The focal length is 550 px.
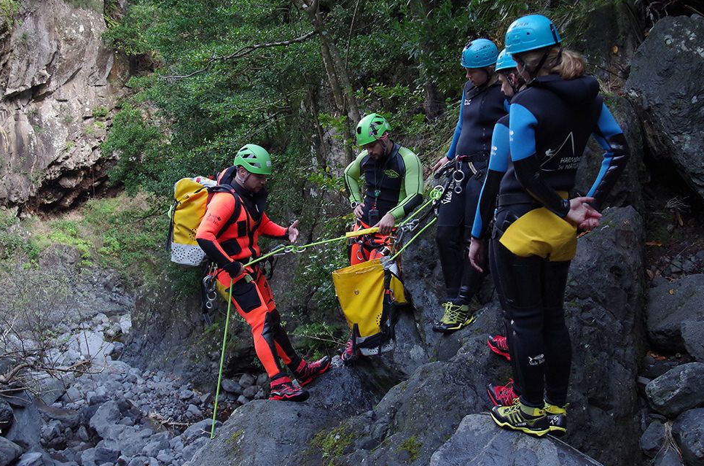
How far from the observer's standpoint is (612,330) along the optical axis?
169 inches

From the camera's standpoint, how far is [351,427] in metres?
4.12

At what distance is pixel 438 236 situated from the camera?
16.7 feet

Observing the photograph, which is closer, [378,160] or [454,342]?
[454,342]

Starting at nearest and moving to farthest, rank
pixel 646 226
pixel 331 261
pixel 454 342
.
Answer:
pixel 454 342 < pixel 646 226 < pixel 331 261

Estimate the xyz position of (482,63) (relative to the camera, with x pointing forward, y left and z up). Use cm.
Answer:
(464, -110, 142)

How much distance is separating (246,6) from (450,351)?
8.28 m

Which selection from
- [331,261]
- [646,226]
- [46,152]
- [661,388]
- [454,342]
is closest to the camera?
[661,388]

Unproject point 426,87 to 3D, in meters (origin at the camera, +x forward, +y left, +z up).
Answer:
(8.69, -1.17, 2.28)

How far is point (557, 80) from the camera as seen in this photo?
109 inches

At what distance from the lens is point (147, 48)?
22091 mm

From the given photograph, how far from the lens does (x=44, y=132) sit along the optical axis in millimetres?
21933

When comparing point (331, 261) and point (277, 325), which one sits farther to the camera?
point (331, 261)

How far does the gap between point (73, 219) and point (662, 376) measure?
916 inches

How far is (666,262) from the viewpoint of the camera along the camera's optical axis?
5422mm

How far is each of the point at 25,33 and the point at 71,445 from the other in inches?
726

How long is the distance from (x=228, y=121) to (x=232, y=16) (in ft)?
7.22

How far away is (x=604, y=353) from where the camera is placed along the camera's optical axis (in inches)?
163

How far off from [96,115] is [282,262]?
15924 millimetres

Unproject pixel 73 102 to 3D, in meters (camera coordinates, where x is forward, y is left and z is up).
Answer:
(23.11, 11.66, 5.47)

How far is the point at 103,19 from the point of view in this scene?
80.1 ft

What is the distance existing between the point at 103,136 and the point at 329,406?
856 inches

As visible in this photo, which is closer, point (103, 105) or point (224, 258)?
point (224, 258)
